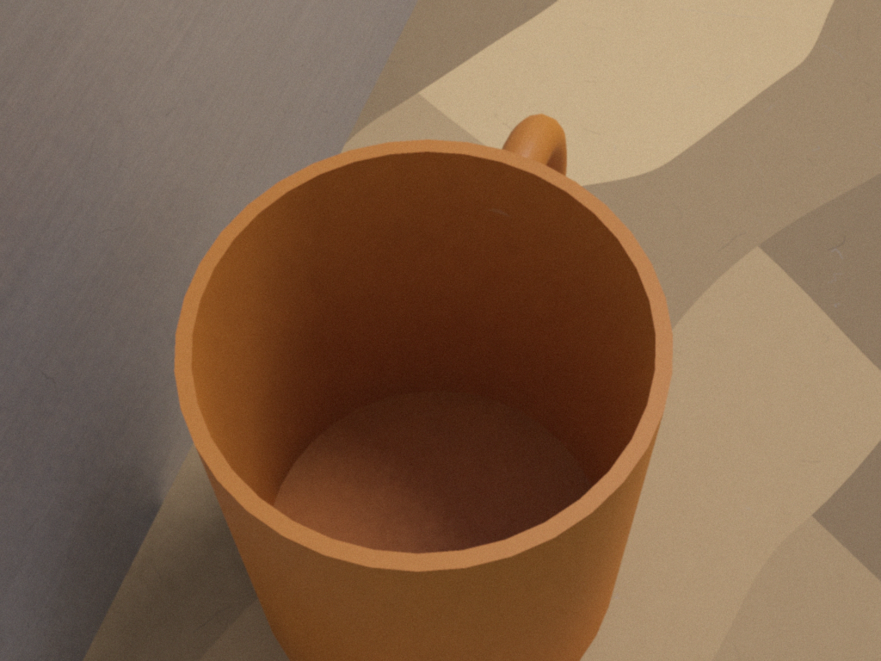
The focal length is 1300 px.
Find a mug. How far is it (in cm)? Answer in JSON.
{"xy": [428, 399], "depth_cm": 33.4}
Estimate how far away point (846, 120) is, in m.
0.384
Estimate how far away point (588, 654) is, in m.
0.304
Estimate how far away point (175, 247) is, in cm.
28.7
